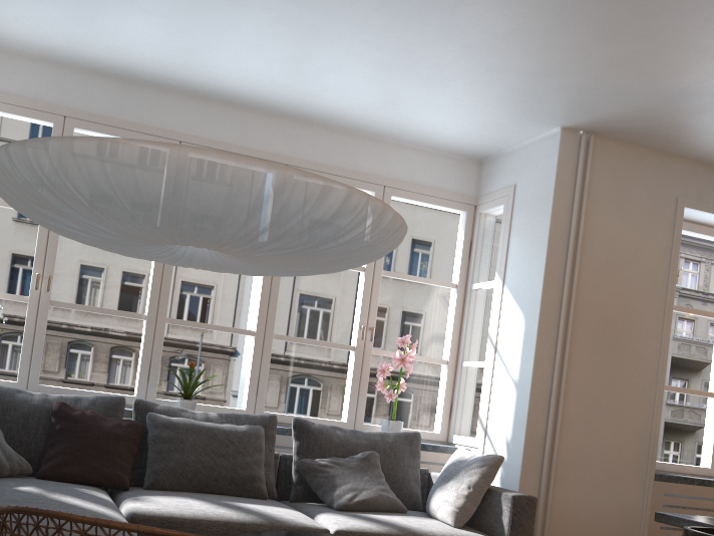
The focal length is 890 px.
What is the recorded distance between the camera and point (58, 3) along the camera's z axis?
14.9 feet

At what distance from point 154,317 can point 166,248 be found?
2268 mm

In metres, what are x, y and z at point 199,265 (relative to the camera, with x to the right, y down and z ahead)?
(-0.60, -0.01, 3.38)

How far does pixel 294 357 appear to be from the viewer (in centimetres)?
5554

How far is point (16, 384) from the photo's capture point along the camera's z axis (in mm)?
5049

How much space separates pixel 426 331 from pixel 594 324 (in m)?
50.2

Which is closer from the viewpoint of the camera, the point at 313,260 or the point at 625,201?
the point at 313,260

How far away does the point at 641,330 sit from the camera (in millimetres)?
5521

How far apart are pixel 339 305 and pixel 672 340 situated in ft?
70.3

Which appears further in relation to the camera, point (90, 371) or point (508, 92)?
point (90, 371)

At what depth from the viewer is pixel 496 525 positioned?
4.53m

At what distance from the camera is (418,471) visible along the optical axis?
17.1ft

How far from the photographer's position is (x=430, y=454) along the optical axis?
18.4 feet

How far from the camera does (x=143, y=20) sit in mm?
4613

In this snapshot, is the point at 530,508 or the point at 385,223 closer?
the point at 385,223

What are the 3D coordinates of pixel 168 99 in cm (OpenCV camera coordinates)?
(-116, -102, 556)

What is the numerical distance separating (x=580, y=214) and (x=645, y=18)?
1642 millimetres

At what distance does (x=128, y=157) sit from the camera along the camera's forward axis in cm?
248

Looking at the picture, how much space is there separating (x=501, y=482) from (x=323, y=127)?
2535 millimetres

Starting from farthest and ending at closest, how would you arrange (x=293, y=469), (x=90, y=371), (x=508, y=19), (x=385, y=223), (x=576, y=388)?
(x=90, y=371)
(x=576, y=388)
(x=293, y=469)
(x=508, y=19)
(x=385, y=223)

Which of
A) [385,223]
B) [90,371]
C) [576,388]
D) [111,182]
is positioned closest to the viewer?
[111,182]

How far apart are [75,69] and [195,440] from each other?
236 cm

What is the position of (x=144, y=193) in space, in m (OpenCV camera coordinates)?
(-0.61, -0.21, 2.55)
